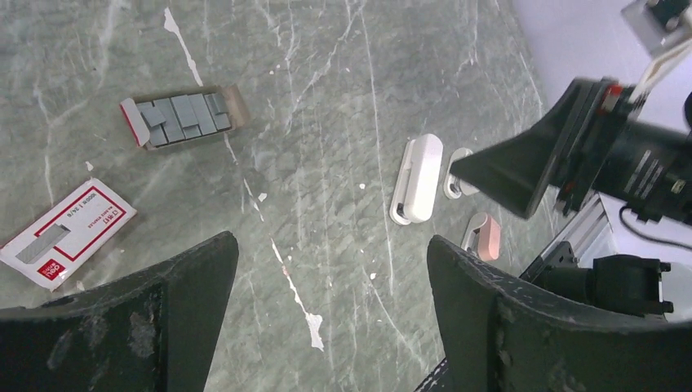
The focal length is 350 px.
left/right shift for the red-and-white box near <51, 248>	left 177 mm
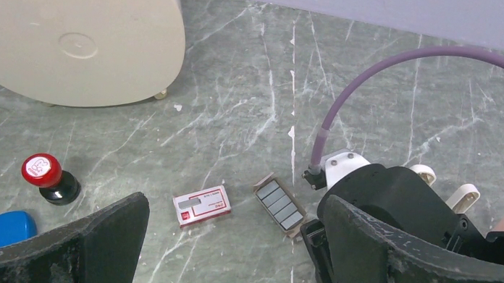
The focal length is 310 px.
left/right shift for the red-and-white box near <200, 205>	left 56 mm
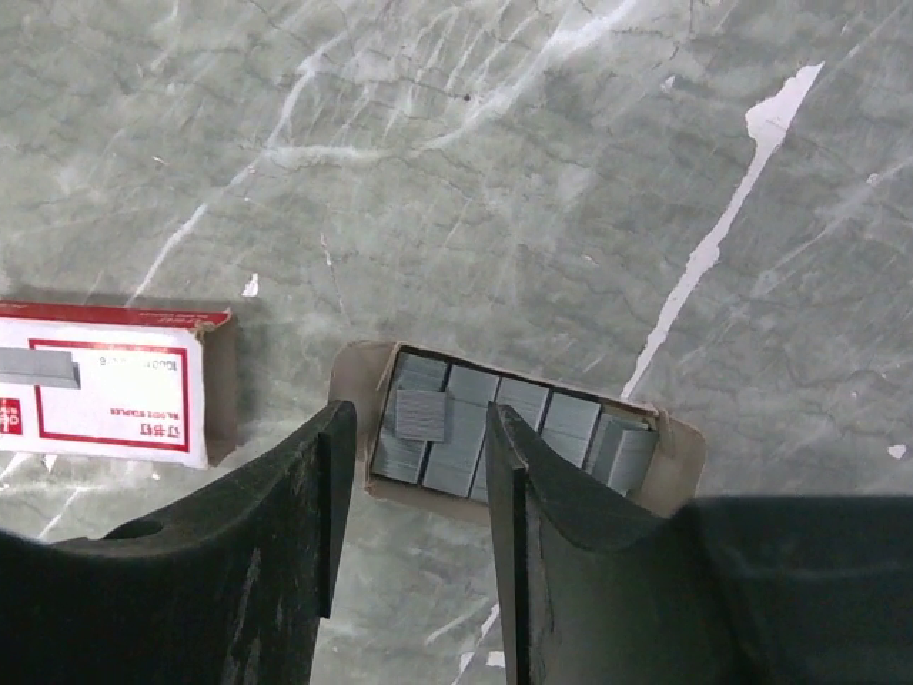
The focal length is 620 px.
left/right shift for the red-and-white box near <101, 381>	left 81 mm
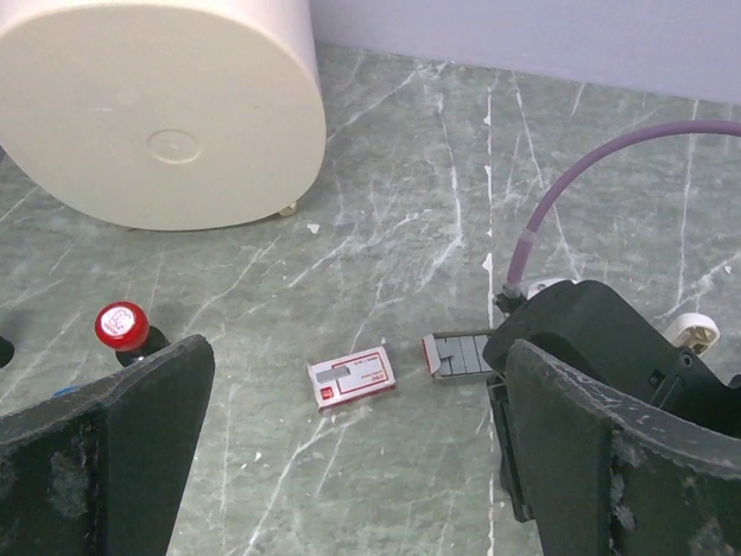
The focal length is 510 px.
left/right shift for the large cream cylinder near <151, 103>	left 148 mm
